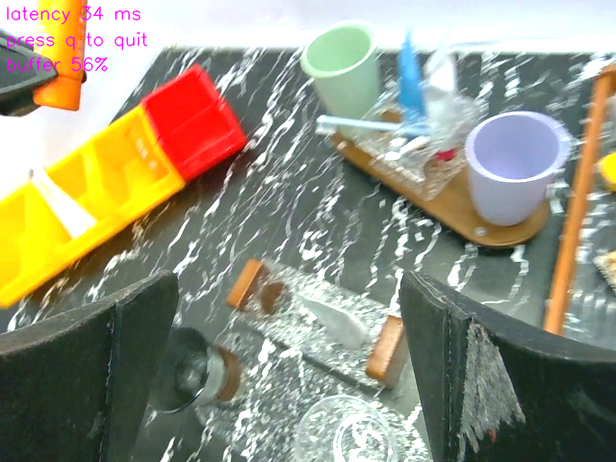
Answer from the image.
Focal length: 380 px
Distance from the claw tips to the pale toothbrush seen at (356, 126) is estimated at 303 mm.
